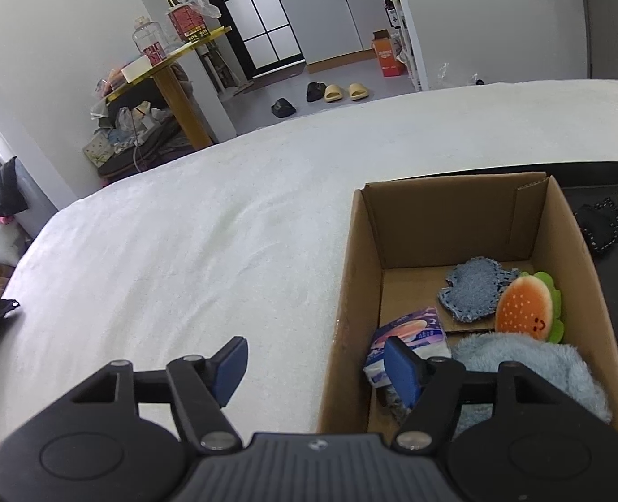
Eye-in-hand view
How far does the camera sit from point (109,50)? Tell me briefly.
The z-distance from the camera to point (109,50) is 49.7 in.
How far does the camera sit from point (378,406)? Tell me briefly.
The z-distance from the camera to point (378,406) is 8.5 in.
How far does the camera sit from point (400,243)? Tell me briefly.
The z-distance from the camera to point (400,243) is 10.8 in.
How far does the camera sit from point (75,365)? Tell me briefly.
The z-distance from the camera to point (75,365) is 15.4 in.
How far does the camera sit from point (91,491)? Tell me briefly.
The z-distance from the camera to point (91,491) is 1.5 in.
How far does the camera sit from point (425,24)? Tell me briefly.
The z-distance from the camera to point (425,24) is 45.4 in.
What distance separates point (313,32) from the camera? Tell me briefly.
In camera coordinates, point (313,32) has a depth of 86.9 in.
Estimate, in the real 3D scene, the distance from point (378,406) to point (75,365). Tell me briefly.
From point (378,406) to point (75,365) it is 17.5 in.
